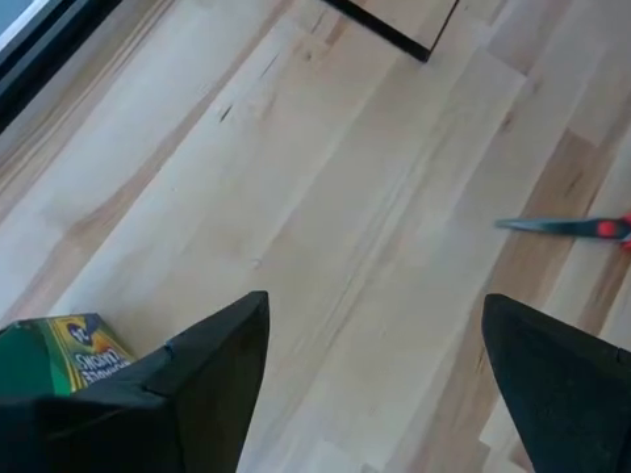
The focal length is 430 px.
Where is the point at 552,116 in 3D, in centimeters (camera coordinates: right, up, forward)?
(18.3, 9.3, 31.5)

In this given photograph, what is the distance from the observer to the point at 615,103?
12.61 inches

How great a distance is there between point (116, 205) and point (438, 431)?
254 millimetres

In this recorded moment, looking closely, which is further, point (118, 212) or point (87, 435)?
point (118, 212)

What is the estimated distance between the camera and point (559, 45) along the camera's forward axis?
1.075 feet

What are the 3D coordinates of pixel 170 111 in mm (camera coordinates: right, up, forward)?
(-99, 86, 299)

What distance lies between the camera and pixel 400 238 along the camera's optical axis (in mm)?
290

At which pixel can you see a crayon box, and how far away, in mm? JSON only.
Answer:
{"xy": [47, 355], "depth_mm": 196}

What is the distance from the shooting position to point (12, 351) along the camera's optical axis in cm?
19.4

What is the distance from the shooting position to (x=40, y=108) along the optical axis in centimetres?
29.4

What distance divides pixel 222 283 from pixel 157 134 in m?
0.11

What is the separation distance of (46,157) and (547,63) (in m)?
0.37

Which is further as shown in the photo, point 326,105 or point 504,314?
point 326,105

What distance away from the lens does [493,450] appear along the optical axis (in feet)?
0.87

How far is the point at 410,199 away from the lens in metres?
0.30

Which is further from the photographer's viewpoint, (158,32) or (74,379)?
(158,32)

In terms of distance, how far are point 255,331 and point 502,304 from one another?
0.06 m

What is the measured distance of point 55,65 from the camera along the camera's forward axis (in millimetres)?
298
